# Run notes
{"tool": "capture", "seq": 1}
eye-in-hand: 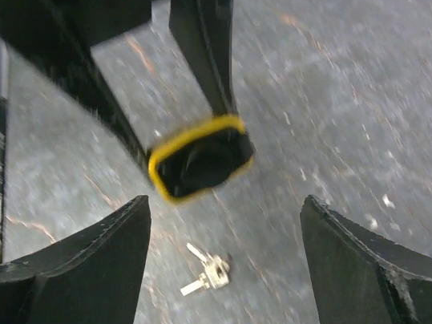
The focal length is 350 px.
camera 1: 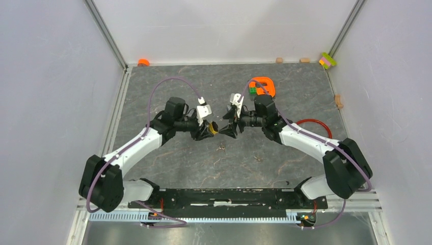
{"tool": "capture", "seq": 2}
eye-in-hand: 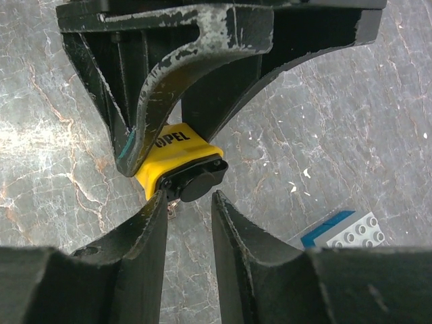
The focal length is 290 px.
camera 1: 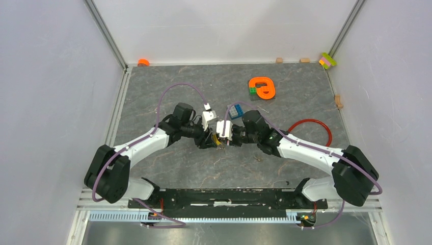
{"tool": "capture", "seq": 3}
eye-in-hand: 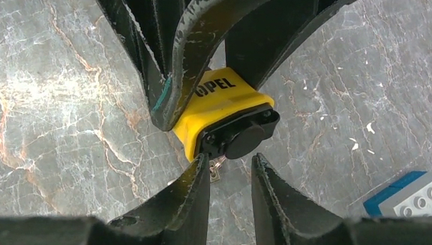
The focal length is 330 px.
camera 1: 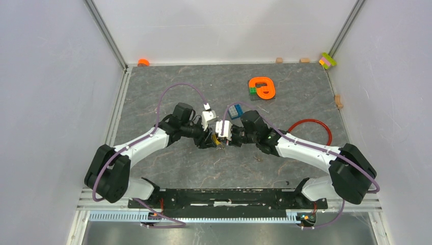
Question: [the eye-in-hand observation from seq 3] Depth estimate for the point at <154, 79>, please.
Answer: 144 millimeters

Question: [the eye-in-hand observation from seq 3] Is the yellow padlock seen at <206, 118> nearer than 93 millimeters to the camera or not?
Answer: No

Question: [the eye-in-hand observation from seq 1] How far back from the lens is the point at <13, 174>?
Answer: 358 millimeters

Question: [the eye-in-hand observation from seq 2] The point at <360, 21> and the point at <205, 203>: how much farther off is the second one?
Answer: 177 millimeters

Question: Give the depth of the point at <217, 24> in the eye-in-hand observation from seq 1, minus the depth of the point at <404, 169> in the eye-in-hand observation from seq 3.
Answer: -160 millimeters

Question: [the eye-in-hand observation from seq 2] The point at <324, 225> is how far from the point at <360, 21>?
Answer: 251 millimeters

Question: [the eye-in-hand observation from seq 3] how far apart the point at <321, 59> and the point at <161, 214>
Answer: 259 millimeters

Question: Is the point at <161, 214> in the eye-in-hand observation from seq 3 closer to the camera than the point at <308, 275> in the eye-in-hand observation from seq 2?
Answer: No

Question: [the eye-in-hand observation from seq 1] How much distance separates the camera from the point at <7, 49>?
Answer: 426 millimeters

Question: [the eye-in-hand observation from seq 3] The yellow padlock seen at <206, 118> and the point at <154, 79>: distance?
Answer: 29 millimeters

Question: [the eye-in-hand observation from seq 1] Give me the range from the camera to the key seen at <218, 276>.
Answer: 289 millimeters

